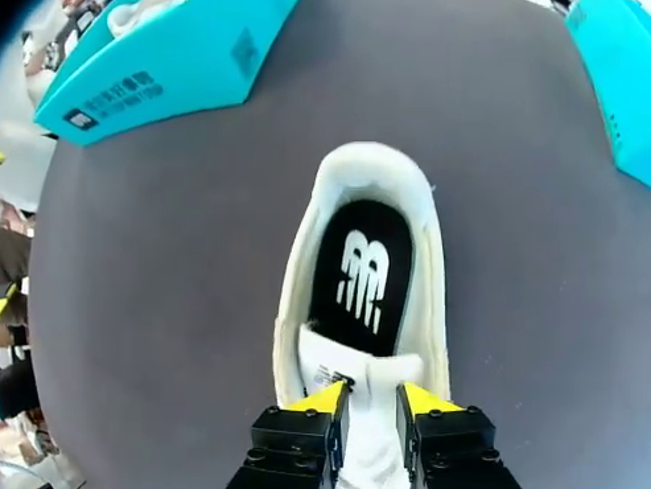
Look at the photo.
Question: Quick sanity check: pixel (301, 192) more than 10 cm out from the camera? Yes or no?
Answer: yes

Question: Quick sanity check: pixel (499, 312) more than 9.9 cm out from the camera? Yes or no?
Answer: yes

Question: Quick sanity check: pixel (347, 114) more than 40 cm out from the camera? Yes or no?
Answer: no

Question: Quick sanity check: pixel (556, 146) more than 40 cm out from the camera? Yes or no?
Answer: no

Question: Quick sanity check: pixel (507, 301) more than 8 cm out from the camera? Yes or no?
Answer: yes

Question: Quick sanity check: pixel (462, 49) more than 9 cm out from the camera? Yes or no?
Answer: yes

